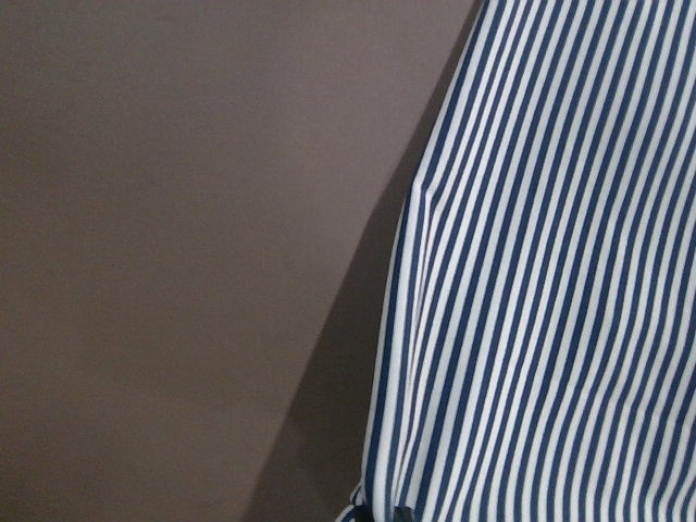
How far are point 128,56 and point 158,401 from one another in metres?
0.139

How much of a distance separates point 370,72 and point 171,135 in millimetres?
84

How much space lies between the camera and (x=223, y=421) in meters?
0.201

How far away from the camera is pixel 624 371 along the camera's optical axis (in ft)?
0.687

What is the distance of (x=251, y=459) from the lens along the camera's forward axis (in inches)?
7.90

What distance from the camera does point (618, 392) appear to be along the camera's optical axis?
0.210 meters

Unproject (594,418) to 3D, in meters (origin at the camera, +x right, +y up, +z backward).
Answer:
(0.101, -0.064, -0.209)

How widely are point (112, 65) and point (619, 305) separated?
9.03 inches

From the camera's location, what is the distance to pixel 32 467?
0.197m

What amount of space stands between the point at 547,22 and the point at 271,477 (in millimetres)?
218

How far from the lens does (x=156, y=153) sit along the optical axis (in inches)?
7.97

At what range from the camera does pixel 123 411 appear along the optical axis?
0.199 meters

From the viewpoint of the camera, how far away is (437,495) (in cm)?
19.5

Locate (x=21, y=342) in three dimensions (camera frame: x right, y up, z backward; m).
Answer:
(-0.129, -0.031, -0.199)

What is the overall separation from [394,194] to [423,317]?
0.051m

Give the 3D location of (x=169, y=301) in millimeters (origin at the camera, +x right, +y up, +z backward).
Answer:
(-71, -15, -201)

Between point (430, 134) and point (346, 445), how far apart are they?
0.130 metres

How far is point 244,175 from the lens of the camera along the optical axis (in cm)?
20.3
